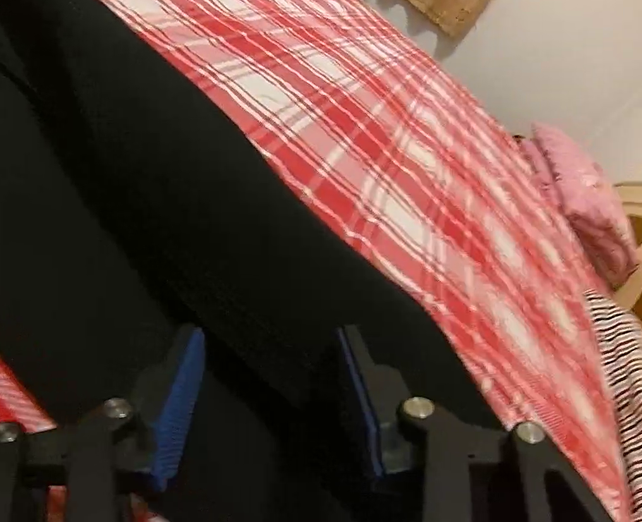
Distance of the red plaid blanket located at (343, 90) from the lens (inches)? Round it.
16 inches

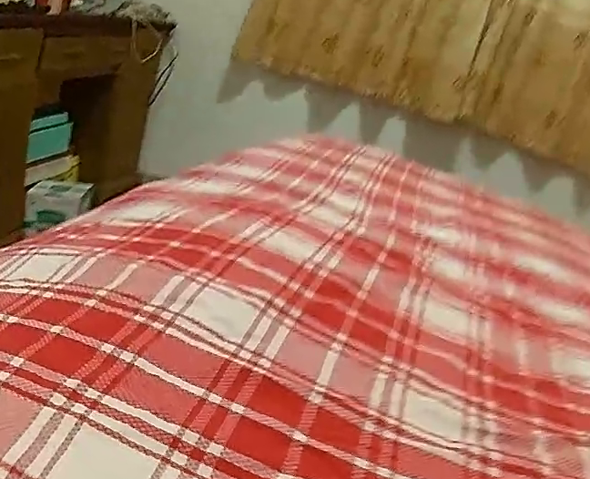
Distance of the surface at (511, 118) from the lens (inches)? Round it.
77 inches

